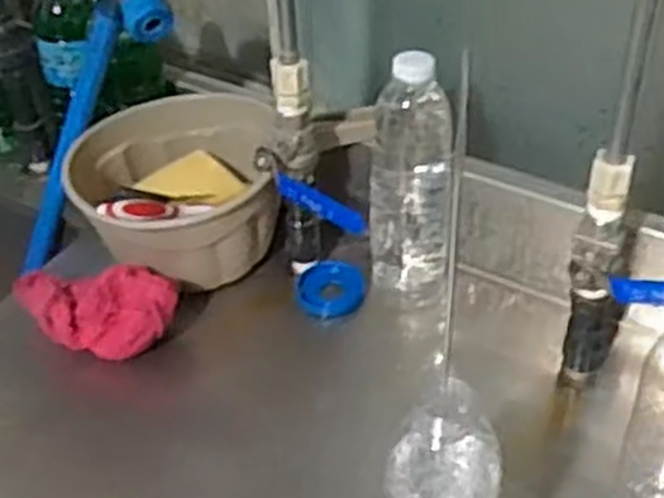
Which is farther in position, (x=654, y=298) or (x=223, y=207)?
(x=223, y=207)

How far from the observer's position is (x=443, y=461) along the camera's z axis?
1.590 feet

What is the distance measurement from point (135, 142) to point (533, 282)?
0.370 meters

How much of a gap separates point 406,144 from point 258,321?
0.680 feet

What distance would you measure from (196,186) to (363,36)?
0.202m

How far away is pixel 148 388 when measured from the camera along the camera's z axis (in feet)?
2.595

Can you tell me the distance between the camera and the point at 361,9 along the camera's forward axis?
84.2cm

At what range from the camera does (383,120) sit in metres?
0.713

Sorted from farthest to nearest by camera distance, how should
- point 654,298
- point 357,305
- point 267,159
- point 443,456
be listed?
point 357,305 → point 267,159 → point 654,298 → point 443,456

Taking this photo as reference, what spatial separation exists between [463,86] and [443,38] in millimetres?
47

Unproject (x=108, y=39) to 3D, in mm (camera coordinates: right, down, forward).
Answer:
(-175, -165, 749)

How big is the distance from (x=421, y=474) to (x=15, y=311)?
462 mm

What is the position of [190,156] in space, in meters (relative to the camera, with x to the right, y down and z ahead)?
(-0.127, -0.084, 0.863)

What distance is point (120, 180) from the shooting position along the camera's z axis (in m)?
0.855

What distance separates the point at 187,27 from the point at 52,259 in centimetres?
30.6

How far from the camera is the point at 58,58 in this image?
0.872 metres

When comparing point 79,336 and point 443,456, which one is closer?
point 443,456

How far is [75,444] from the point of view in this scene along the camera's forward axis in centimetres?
76.1

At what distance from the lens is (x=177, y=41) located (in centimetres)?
105.8

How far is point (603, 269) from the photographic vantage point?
0.619 meters

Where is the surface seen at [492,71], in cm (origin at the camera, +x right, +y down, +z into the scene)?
(14.4, -15.9, 83.3)

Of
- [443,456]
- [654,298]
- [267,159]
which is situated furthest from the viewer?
[267,159]

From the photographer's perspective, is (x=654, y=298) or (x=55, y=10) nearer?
(x=654, y=298)
